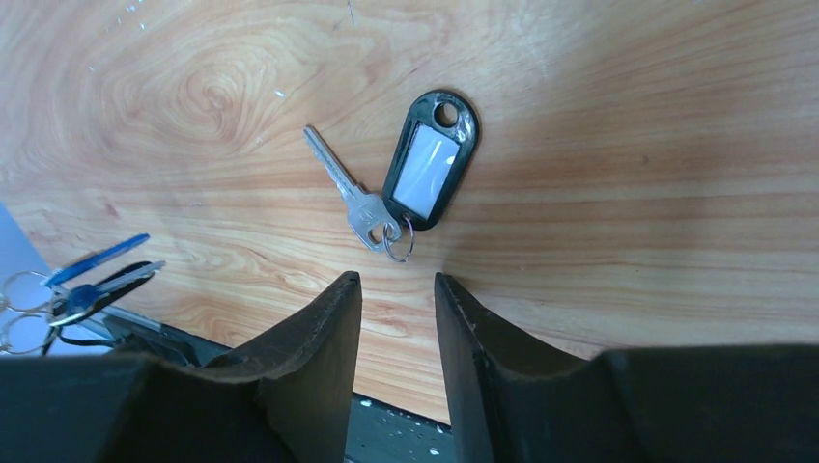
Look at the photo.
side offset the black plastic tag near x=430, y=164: 0.5 in to the right
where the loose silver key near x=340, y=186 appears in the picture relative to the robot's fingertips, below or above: above
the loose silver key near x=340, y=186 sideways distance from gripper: 0.7 in to the left
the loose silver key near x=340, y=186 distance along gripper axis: 1.1 in
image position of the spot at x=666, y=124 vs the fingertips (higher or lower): higher
